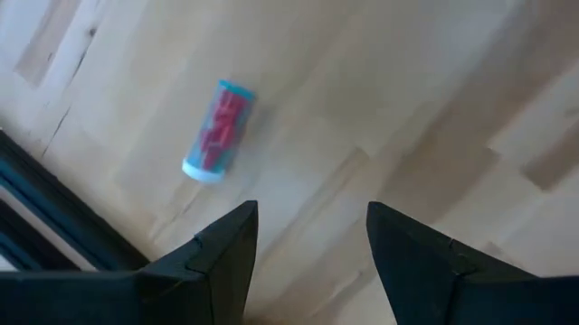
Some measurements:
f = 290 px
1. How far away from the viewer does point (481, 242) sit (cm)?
18.1
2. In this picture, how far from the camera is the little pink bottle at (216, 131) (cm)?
19.9
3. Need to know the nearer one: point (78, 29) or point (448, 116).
point (448, 116)
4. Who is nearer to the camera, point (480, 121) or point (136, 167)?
point (480, 121)
